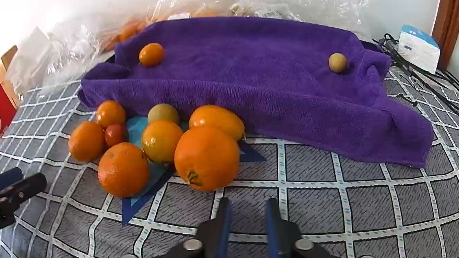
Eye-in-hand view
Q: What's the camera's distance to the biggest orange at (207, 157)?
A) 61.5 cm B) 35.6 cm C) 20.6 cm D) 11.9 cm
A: D) 11.9 cm
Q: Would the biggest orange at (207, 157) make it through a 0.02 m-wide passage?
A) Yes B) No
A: B) No
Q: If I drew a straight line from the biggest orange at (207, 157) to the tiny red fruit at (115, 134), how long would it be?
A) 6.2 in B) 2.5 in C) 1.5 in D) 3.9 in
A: D) 3.9 in
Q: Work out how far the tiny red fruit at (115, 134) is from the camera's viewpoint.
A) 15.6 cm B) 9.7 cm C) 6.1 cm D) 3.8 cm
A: A) 15.6 cm
